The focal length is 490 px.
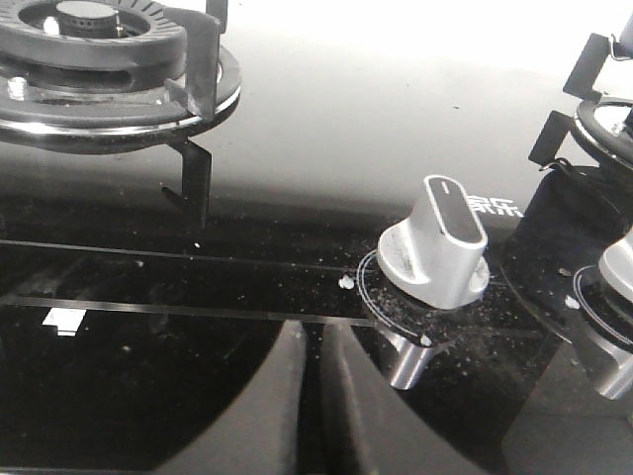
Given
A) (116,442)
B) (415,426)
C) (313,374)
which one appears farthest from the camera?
(313,374)

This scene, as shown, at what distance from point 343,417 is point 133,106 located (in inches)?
8.88

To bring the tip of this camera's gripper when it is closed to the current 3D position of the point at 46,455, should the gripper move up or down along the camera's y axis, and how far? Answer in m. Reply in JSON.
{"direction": "down", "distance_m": 0.026}

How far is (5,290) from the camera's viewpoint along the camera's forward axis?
0.523ft

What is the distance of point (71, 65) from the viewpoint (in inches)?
10.09

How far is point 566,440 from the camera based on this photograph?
0.498ft

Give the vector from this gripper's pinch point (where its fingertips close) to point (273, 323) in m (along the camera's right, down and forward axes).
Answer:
(-0.015, 0.003, 0.052)

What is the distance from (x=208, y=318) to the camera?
165 millimetres

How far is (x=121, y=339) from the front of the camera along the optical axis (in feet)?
0.499

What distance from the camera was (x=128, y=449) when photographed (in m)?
0.126

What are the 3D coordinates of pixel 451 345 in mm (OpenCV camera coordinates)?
(48, 46, 174)

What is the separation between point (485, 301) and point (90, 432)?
0.478 feet

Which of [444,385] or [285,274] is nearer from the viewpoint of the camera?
[444,385]

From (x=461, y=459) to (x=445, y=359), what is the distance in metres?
0.108

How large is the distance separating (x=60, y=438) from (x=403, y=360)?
0.102m

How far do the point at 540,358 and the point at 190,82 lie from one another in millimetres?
204

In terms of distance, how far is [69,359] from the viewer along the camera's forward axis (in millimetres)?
144

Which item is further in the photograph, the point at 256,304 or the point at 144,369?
the point at 256,304

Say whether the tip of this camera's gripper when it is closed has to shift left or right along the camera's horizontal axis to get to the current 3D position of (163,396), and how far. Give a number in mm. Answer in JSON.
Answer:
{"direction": "left", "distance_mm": 43}

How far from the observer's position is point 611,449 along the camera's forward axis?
0.152m

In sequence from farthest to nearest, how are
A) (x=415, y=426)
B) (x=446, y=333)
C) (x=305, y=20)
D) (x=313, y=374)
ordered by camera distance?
(x=305, y=20)
(x=446, y=333)
(x=313, y=374)
(x=415, y=426)

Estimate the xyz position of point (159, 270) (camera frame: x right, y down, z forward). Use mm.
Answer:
(-58, 19, 179)

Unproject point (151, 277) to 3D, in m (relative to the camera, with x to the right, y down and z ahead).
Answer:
(-0.059, 0.021, 0.175)

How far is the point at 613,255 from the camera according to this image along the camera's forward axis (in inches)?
8.06

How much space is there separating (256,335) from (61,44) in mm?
192

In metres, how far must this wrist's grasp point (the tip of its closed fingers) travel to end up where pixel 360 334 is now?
0.057

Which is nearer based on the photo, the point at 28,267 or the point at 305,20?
the point at 28,267
